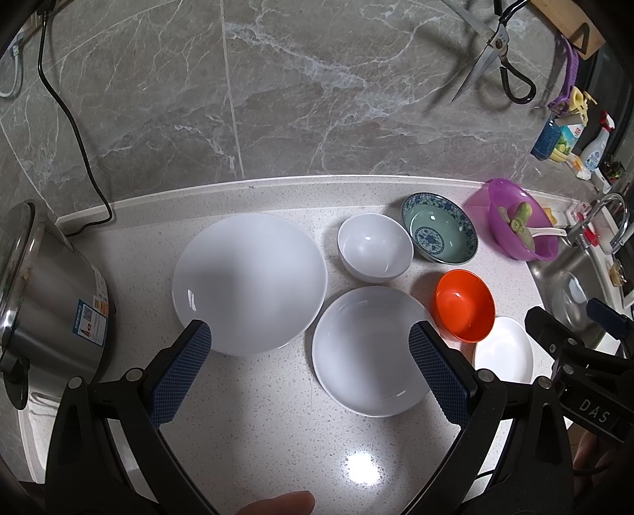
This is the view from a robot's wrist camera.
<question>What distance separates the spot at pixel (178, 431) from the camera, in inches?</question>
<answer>8.6 in</answer>
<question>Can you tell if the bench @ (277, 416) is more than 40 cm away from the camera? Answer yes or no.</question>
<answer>No</answer>
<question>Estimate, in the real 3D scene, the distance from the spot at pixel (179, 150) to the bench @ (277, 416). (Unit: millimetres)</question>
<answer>377 mm</answer>
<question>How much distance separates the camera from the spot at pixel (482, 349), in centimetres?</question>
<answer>27.9 cm</answer>
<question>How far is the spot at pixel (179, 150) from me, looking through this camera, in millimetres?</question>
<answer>289 mm</answer>
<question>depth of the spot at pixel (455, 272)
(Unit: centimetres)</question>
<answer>29.9 cm</answer>
